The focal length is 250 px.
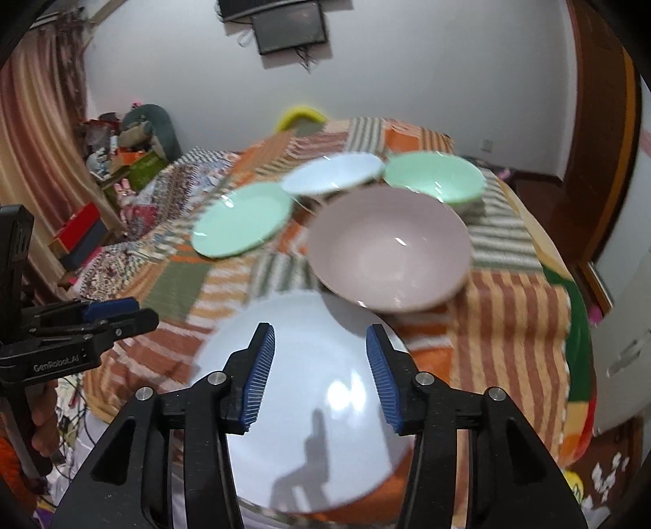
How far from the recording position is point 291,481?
13.9 cm

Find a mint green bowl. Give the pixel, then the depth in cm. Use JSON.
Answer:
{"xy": [435, 174], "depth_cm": 33.7}

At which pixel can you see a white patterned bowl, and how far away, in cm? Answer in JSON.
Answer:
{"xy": [334, 174], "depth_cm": 37.8}

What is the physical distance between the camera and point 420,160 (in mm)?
342

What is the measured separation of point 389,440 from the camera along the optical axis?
0.489 ft

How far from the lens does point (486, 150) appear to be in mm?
1356

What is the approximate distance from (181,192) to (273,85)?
92.2 centimetres

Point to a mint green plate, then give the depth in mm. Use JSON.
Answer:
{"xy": [240, 219], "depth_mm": 408}

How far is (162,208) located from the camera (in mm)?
865

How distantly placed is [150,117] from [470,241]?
1924 millimetres

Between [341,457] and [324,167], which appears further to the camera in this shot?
[324,167]

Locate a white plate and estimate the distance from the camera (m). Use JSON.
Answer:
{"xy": [321, 390], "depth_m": 0.192}

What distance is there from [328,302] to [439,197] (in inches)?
9.58

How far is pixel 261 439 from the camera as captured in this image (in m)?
0.167

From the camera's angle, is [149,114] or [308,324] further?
[149,114]

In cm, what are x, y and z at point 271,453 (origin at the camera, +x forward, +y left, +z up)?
(15.8, 3.7, -14.4)

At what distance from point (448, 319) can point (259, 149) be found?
81.2cm

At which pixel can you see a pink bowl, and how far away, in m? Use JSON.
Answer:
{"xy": [390, 248], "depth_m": 0.275}

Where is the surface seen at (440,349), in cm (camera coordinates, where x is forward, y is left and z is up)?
(19.8, -10.8, -7.0)

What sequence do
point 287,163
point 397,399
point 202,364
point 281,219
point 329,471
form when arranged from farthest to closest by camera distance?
point 287,163
point 281,219
point 202,364
point 329,471
point 397,399

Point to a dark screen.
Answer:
[289,29]

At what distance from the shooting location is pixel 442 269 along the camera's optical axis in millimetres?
218

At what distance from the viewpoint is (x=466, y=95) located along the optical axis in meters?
1.106
